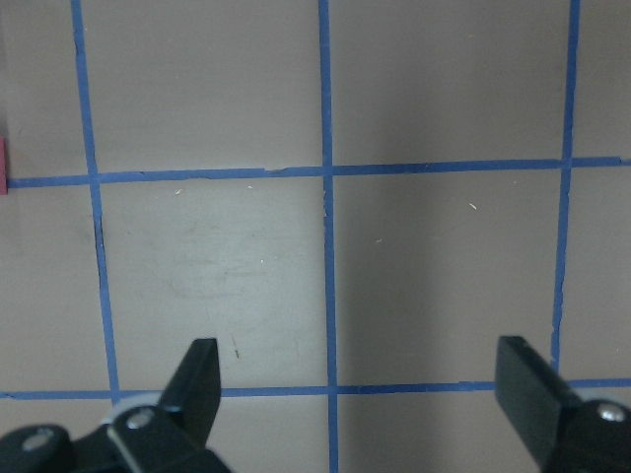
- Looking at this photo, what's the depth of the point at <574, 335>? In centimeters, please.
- 48 centimeters
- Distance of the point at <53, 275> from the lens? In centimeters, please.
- 48 centimeters
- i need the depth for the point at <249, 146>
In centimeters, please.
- 47 centimeters
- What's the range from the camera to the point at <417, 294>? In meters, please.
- 0.48 meters
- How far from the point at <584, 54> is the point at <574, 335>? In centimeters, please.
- 29 centimeters
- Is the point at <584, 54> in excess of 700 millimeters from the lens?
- No
